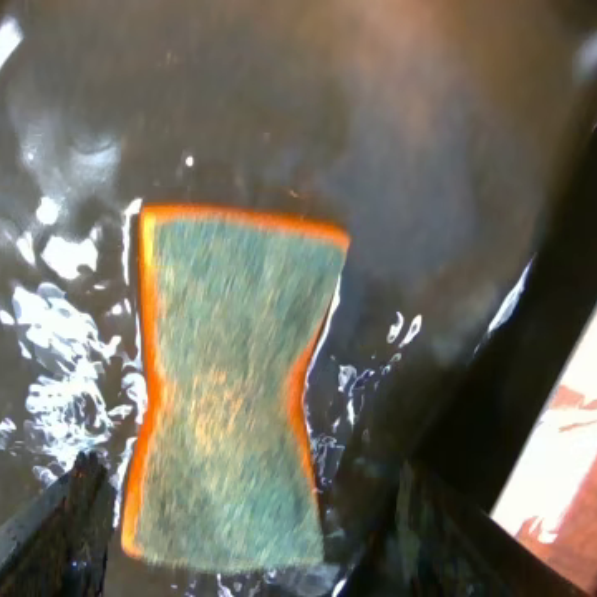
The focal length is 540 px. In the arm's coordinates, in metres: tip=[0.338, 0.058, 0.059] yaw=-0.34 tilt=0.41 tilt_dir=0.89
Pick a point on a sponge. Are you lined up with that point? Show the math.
Sponge: pixel (241, 267)
Spot straight below the gripper: (224, 413)
Gap right in the picture ≈ 0.004 m
Gap up in the picture ≈ 0.039 m
Picture right, in the arm's axes = (cos(yaw), sin(yaw)) = (cos(-0.34), sin(-0.34)) = (0.943, -0.333)
Picture up, in the arm's axes = (-sin(yaw), cos(yaw)) = (0.333, 0.943)
Move = gap right · picture right + gap up · picture up = 0.004 · (0.943, -0.333) + 0.039 · (0.333, 0.943) = (0.017, 0.035) m
Target = tip + move = (0.338, 0.058) + (0.017, 0.035) = (0.355, 0.093) m
Distance to move = √(0.017² + 0.035²) = 0.039 m
Lined up (within 0.02 m)? 0.039 ≥ 0.02, so no
